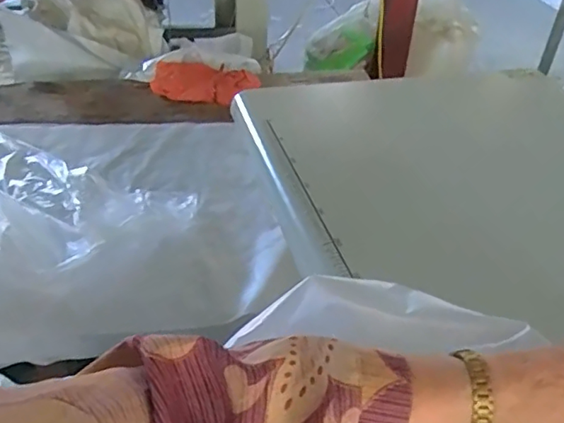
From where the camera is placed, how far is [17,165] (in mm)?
1111

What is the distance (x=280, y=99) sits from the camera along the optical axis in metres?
0.868

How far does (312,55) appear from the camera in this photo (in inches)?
82.95

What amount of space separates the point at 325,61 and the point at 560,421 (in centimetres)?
196.5

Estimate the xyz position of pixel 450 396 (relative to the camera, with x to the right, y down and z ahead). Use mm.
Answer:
(90, 100, 304)

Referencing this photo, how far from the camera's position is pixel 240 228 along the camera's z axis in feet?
3.301

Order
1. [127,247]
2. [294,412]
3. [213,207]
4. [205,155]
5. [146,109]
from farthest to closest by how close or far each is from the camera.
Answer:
[146,109], [205,155], [213,207], [127,247], [294,412]

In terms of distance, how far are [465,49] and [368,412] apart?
6.299ft

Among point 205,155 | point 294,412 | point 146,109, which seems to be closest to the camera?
point 294,412

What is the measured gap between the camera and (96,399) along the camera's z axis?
26.9 centimetres

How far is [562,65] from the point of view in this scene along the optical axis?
2.079 meters

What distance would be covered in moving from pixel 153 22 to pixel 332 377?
1.651 m

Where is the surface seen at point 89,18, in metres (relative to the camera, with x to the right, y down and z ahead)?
(-0.564, -0.566, 1.600)

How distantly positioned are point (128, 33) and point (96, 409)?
1588mm

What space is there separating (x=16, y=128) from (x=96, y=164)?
24.8 centimetres

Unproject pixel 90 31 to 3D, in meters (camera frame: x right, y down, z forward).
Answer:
(-0.567, -0.532, 1.616)

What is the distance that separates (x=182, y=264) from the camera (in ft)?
3.075

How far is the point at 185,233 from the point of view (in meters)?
0.985

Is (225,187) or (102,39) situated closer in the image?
(225,187)

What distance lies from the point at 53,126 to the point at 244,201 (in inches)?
20.47

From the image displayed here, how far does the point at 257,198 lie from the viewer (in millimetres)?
1042

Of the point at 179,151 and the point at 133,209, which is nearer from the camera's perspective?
the point at 133,209
